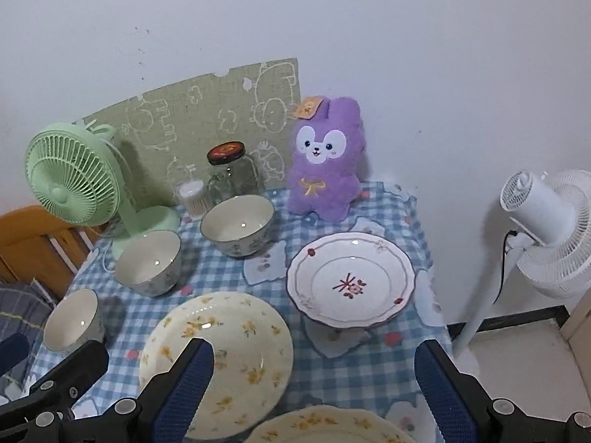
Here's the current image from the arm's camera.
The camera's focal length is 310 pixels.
[request] In the image, which direction should the green fan at x=75, y=177 be nudged to increase its distance from the white fan at x=566, y=218, left or right?
[reply] left
[request] Horizontally in the camera view, the space between the green fan at x=75, y=177 and the purple plush toy lies on which side of the green fan at x=75, y=177, left or right?
[reply] right
